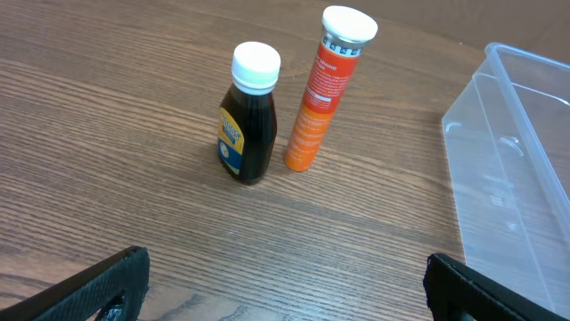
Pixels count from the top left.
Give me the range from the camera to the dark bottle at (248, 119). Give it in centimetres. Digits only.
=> 19.9
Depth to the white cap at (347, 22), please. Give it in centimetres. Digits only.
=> 17.0
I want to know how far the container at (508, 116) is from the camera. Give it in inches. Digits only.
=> 9.4
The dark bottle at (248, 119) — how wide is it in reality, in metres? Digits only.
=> 0.040
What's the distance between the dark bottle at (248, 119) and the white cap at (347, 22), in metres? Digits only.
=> 0.087
